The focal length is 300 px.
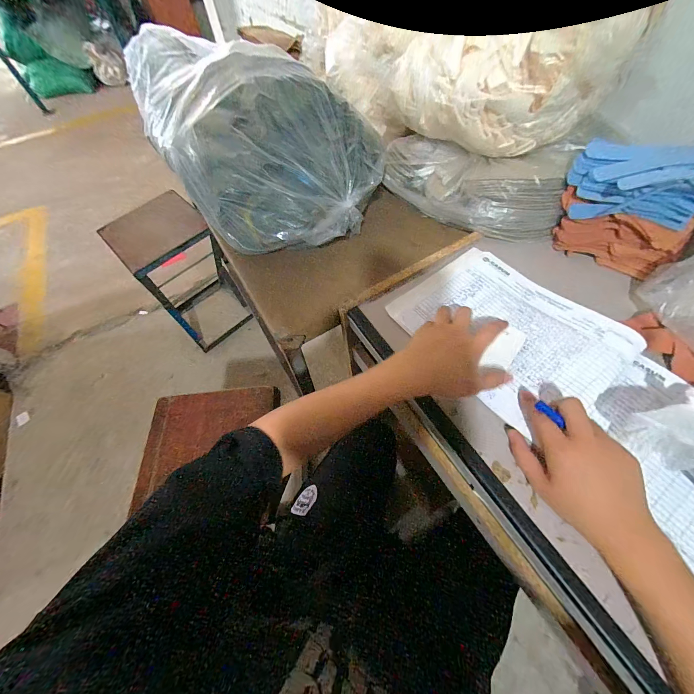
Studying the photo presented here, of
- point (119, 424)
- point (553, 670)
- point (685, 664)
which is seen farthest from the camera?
point (119, 424)

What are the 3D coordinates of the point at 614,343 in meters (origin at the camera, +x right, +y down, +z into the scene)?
(0.348, -0.004, 0.387)

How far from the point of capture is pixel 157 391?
1.27 metres

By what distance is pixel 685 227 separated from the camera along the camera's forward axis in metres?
0.41

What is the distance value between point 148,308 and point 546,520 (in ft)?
6.39

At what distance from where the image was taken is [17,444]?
124.9cm

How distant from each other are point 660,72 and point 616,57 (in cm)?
11.5

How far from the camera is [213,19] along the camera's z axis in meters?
1.91

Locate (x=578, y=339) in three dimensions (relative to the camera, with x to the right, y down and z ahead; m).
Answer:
(0.313, -0.010, 0.402)

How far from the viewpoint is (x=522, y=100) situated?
1.415 feet

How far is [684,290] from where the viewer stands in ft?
1.24

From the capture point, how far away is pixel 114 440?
1195 mm

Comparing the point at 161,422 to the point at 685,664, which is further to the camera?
the point at 161,422

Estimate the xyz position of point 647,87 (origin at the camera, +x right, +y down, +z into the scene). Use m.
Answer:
(0.499, -0.431, 0.494)

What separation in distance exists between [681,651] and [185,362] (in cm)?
149.1

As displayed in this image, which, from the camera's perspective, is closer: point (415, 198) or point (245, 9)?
point (415, 198)

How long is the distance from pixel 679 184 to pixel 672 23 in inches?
11.42

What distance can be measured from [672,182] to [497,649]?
0.74m

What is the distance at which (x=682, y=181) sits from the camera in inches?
14.74

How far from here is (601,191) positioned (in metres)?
0.44

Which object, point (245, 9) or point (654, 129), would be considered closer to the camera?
point (654, 129)

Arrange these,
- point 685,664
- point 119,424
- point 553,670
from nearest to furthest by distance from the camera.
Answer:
point 685,664
point 553,670
point 119,424

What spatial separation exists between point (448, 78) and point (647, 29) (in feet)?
0.98
